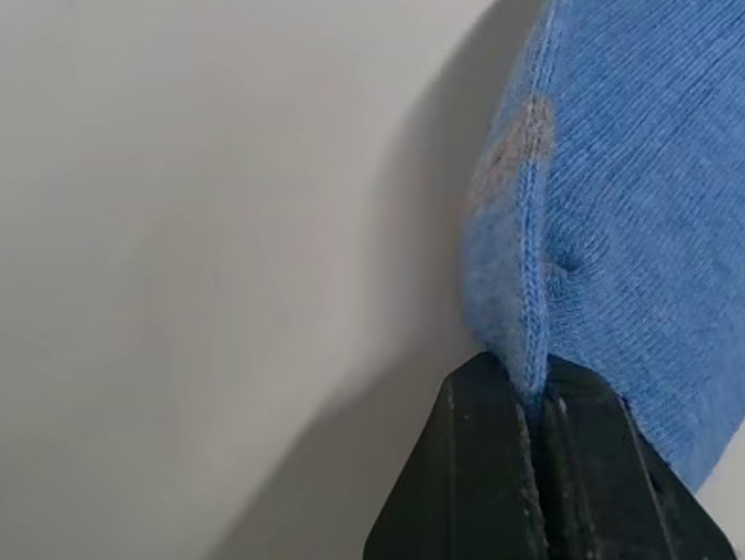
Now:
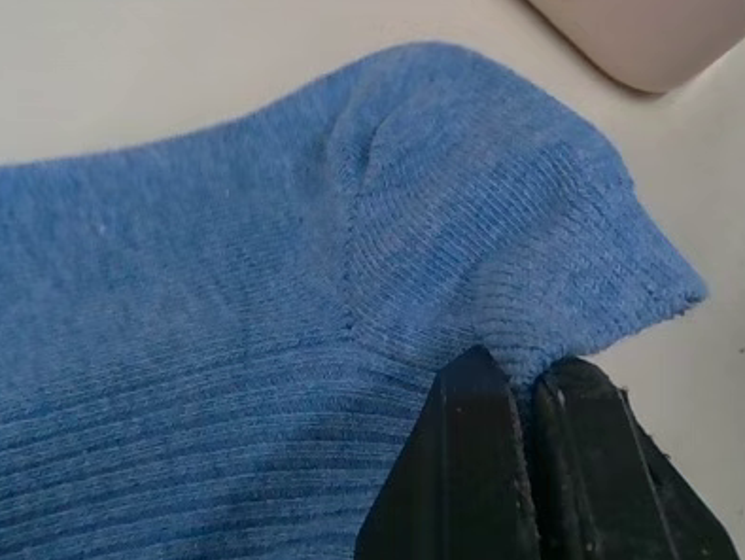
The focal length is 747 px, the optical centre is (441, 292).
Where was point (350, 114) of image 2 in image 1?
out of view
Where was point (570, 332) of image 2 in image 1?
moved
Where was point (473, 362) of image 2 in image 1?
on the gripper
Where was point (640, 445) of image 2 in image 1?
on the gripper
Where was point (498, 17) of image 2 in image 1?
out of view
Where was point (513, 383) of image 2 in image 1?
on the gripper
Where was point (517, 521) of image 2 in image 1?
on the gripper
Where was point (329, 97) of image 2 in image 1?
out of view
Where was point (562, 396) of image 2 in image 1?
on the gripper
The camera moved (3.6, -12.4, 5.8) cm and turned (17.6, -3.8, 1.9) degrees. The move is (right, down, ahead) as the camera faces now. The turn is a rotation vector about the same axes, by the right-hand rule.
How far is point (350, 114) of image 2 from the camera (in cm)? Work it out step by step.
Same point in image 1: out of view, so can't triangulate
Depth ≈ 13.3 cm
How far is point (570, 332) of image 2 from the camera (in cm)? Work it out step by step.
Same point in image 1: it moved, so can't triangulate
Depth ≈ 9.4 cm
